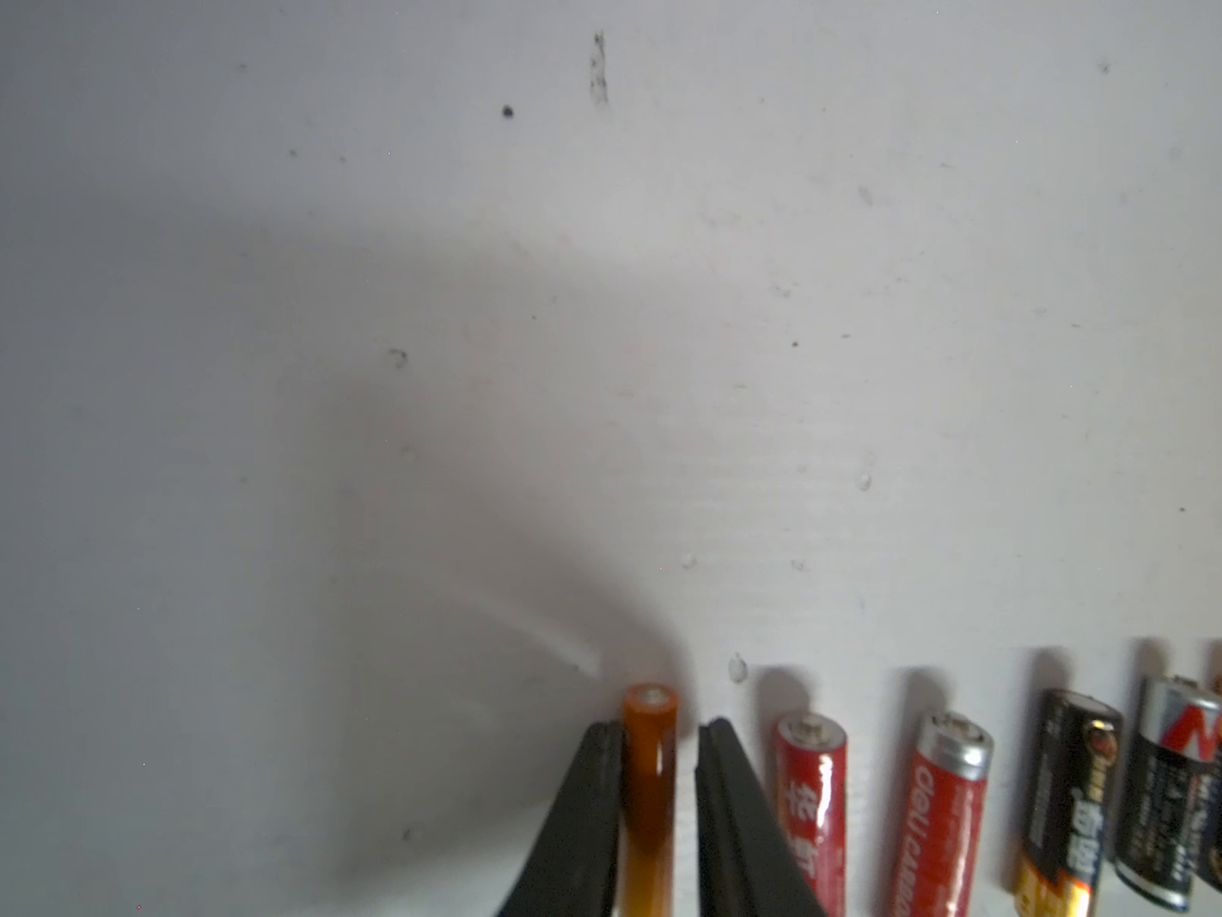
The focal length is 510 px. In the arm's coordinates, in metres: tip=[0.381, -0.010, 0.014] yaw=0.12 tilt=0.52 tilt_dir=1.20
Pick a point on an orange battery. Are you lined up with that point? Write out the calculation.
Orange battery: pixel (648, 793)
Where the gripper would land: (663, 741)
Gap right in the picture ≈ -0.003 m
Gap up in the picture ≈ -0.004 m
Picture right, in the arm's axes = (cos(yaw), sin(yaw)) = (cos(0.12), sin(0.12)) = (0.993, 0.120)
Picture up, in the arm's axes = (-sin(yaw), cos(yaw)) = (-0.120, 0.993)
Move = gap right * picture right + gap up * picture up = -0.003 * (0.993, 0.120) + (-0.004) * (-0.120, 0.993) = (-0.002, -0.004) m
Goal = tip + move = (0.381, -0.010) + (-0.002, -0.004) = (0.379, -0.014) m
Length of the move = sqrt((-0.002)^2 + (-0.004)^2) = 0.004 m
Lined up (within 0.02 m)? 0.004 < 0.02, so yes
